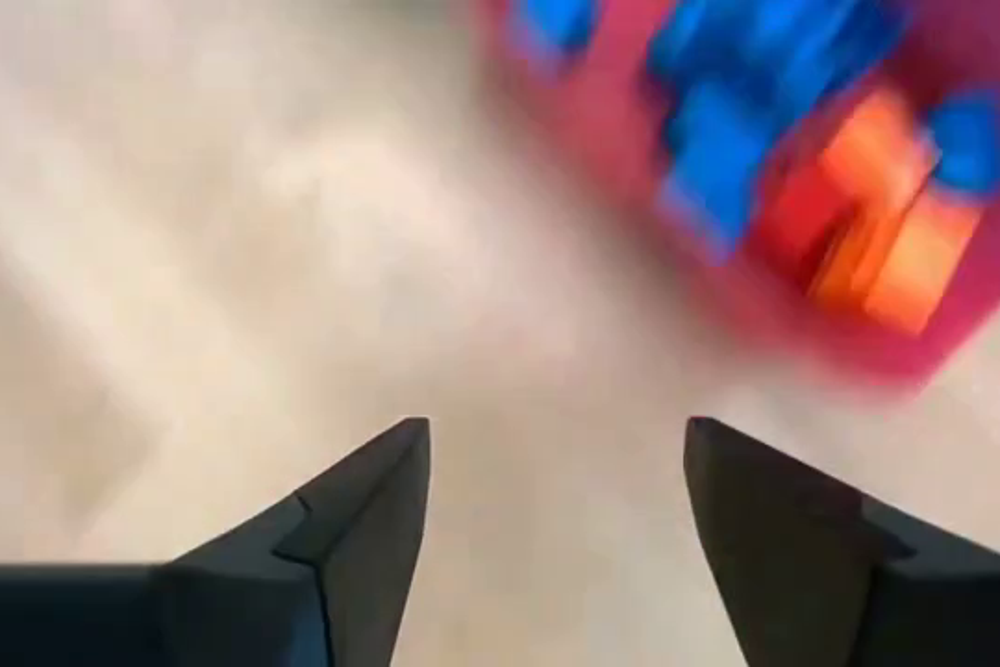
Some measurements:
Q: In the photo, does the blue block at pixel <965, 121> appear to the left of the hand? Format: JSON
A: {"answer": false}
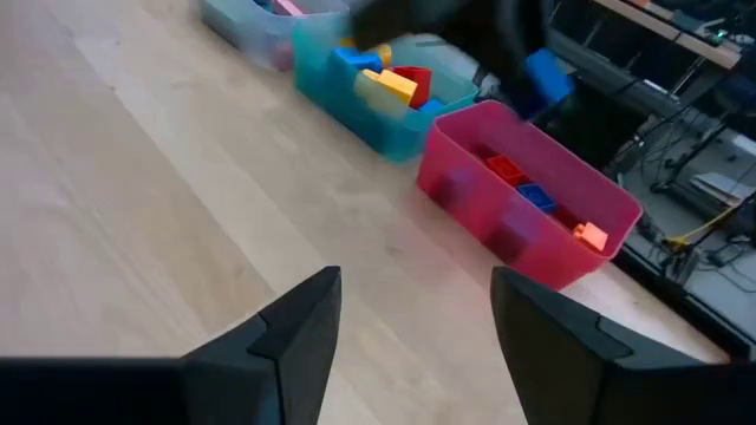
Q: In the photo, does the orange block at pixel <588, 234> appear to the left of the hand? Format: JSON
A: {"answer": false}
